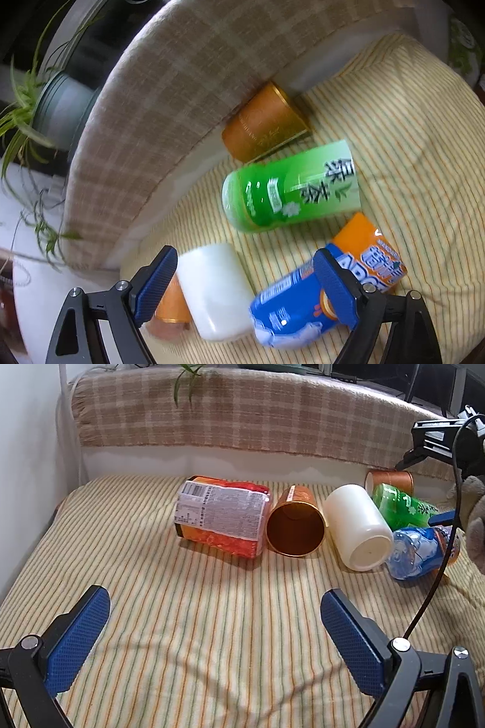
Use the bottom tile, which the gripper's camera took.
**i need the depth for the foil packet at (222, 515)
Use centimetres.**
approx. 26.2 cm

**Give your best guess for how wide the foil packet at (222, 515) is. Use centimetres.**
approx. 10.0 cm

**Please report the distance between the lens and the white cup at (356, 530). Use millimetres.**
approx. 252 mm

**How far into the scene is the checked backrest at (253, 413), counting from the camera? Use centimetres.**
approx. 38.1 cm

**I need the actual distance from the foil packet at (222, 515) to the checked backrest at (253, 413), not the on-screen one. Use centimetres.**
approx. 21.1 cm

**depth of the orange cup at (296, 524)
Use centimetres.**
approx. 33.4 cm

